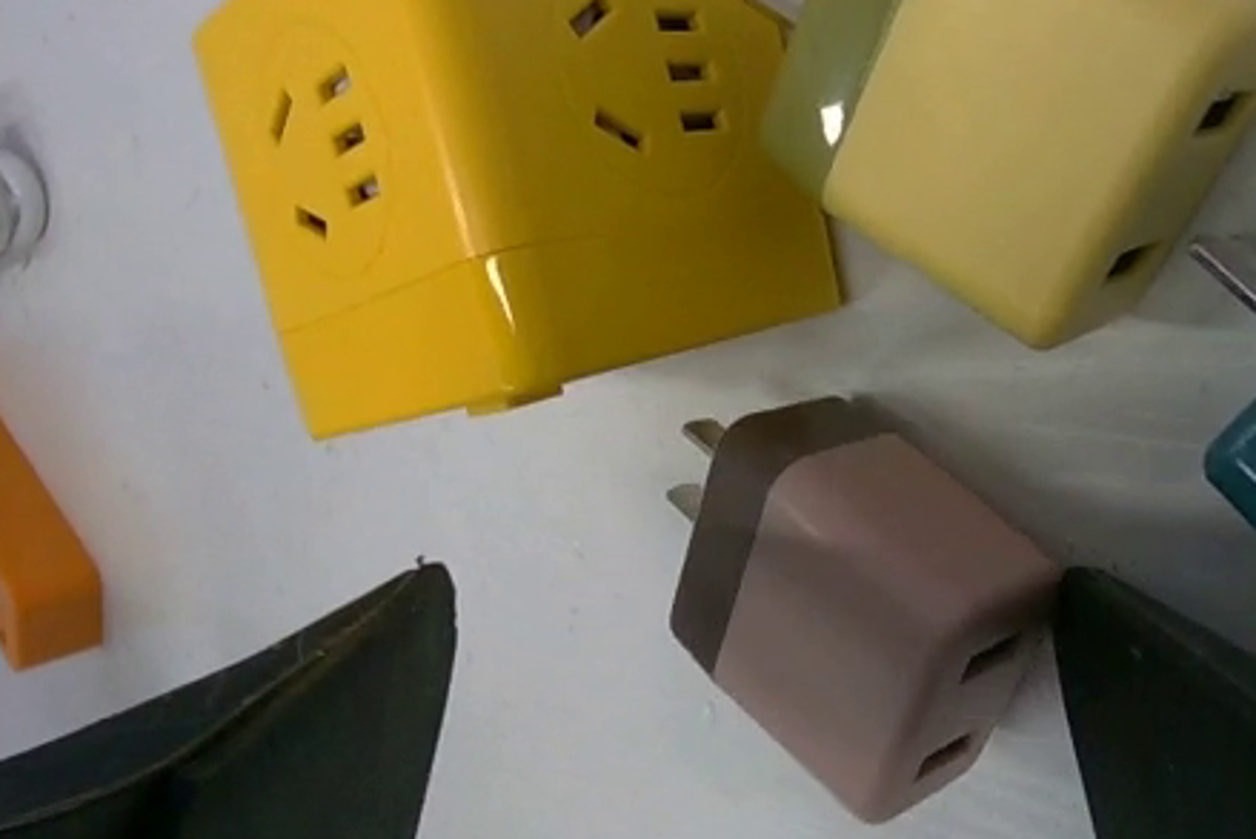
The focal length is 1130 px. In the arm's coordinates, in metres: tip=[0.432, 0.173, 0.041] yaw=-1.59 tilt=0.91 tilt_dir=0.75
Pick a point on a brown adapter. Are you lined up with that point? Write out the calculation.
Brown adapter: pixel (859, 599)
Spot straight below the gripper: (756, 595)
Error right in the picture ~ 0.017 m
Error up in the picture ~ 0.003 m
Picture right, in the arm's axes = (cos(yaw), sin(yaw)) = (cos(-1.59), sin(-1.59)) = (-0.019, -1.000)
Picture up, in the arm's axes = (-sin(yaw), cos(yaw)) = (1.000, -0.019)
Move = error right * picture right + error up * picture up = 0.017 * (-0.019, -1.000) + 0.003 * (1.000, -0.019) = (0.003, -0.017) m
New position = tip + move = (0.432, 0.173) + (0.003, -0.017) = (0.435, 0.156) m
Length of the move = sqrt(0.003**2 + (-0.017)**2) = 0.017 m
Lined up (within 0.02 m)? 0.017 < 0.02, so yes
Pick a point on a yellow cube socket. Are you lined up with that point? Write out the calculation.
Yellow cube socket: pixel (1022, 78)
Spot straight below the gripper: (756, 595)
Error right in the picture ~ 0.036 m
Error up in the picture ~ 0.064 m
Picture right, in the arm's axes = (cos(yaw), sin(yaw)) = (cos(-1.59), sin(-1.59)) = (-0.019, -1.000)
Picture up, in the arm's axes = (-sin(yaw), cos(yaw)) = (1.000, -0.019)
Move = error right * picture right + error up * picture up = 0.036 * (-0.019, -1.000) + 0.064 * (1.000, -0.019) = (0.063, -0.037) m
New position = tip + move = (0.432, 0.173) + (0.063, -0.037) = (0.495, 0.136) m
Length of the move = sqrt(0.063**2 + (-0.037)**2) = 0.073 m
Lined up (within 0.02 m)? 0.073 >= 0.02, so no
